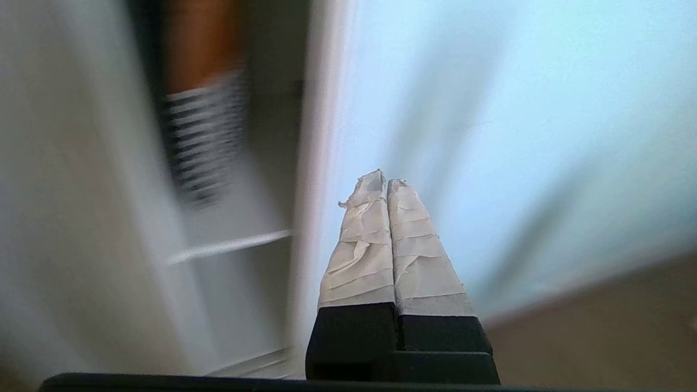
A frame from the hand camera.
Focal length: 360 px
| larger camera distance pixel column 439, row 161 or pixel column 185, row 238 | pixel column 185, row 238 |
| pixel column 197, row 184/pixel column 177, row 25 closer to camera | pixel column 177, row 25 |
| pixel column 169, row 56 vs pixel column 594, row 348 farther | pixel column 594, row 348 |
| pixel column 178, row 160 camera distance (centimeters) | 56 |
